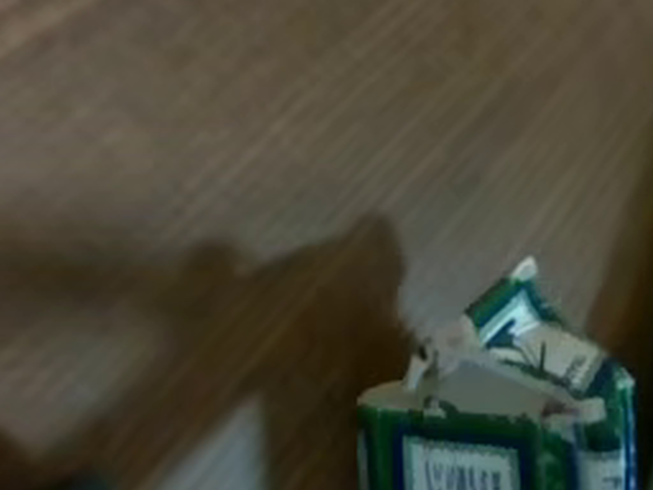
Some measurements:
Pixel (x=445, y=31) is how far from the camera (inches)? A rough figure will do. About 5 inches.
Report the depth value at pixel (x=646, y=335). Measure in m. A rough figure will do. About 0.16 meters.
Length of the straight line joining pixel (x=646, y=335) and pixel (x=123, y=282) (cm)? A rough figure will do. About 11 centimeters.
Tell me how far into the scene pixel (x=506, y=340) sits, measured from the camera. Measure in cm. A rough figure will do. About 11 centimeters.
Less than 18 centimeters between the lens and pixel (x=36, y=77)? Yes.
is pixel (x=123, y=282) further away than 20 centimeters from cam No.
